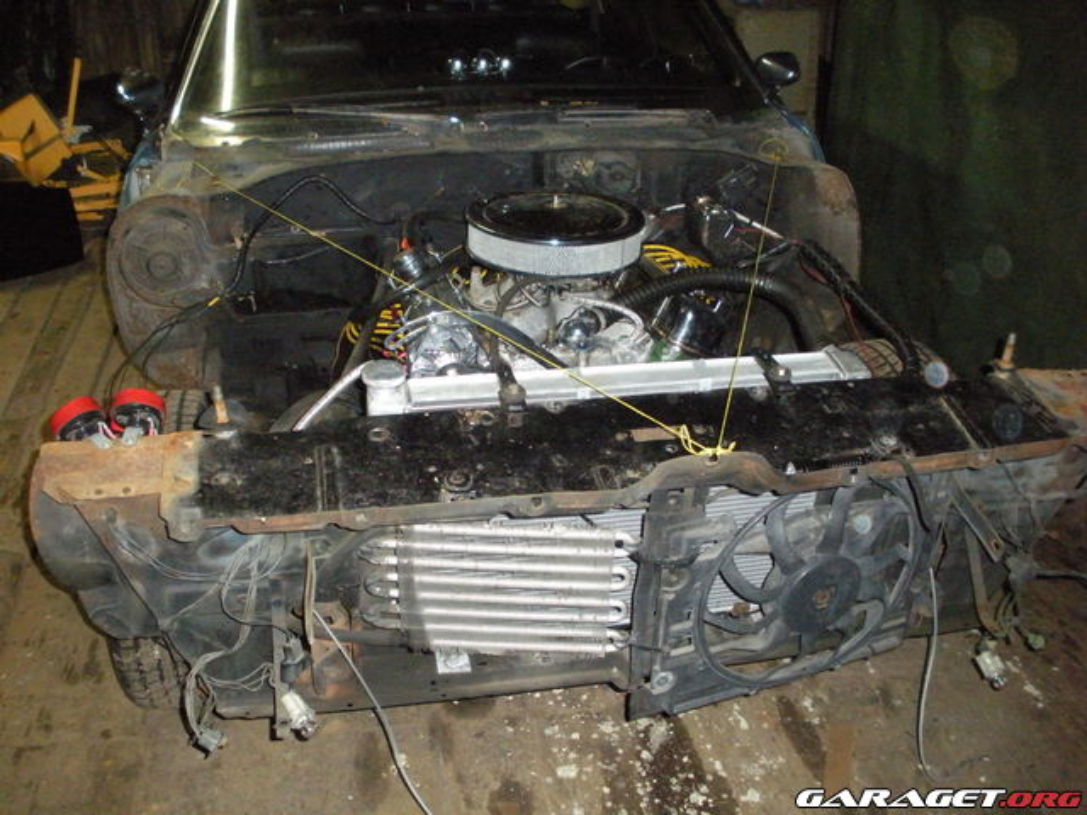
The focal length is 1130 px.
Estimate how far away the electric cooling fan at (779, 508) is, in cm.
164.8
